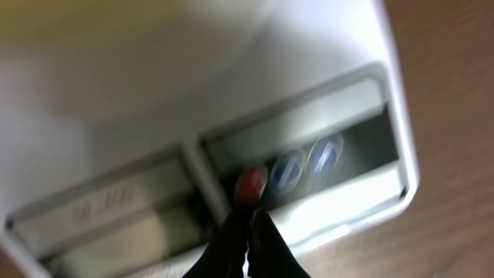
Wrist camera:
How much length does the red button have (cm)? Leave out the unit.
1.7

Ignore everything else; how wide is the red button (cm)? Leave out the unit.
1.0

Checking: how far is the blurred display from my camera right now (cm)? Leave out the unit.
8.8

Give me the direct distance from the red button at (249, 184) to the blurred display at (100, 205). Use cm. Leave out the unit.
5.3

